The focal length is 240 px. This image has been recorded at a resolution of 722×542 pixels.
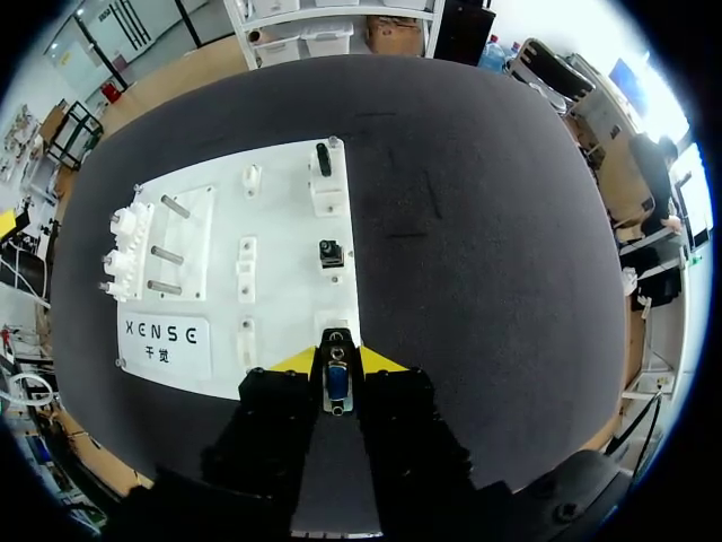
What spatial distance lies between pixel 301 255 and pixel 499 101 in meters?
0.388

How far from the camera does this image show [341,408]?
96 mm

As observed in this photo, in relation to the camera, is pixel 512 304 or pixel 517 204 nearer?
pixel 512 304

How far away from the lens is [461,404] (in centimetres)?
17.3

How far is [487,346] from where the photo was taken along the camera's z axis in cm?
18.5

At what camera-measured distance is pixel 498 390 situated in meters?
0.174

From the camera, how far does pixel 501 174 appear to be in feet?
0.739

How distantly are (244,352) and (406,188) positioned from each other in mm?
214

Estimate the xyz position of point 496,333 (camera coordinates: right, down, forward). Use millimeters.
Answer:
(141, 66, 187)

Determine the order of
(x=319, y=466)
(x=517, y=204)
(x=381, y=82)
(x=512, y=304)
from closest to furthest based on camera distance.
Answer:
(x=319, y=466), (x=512, y=304), (x=517, y=204), (x=381, y=82)

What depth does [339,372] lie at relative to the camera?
0.318ft

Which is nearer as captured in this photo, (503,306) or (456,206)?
(503,306)

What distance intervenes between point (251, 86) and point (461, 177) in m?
0.332

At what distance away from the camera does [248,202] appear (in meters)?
0.214

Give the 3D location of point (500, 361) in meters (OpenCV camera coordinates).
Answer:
(0.146, 0.094, 0.180)

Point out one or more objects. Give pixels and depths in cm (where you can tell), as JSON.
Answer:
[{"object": "taller white block", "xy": [325, 190], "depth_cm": 19.2}, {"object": "black socket", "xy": [332, 253], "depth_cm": 17.1}, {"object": "white socket block", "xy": [336, 326]}, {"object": "white board", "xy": [282, 295], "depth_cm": 19.3}, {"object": "small connector", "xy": [336, 378], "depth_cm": 9.6}]

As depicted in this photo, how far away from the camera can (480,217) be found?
0.213 metres

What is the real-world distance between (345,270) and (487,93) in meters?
0.374
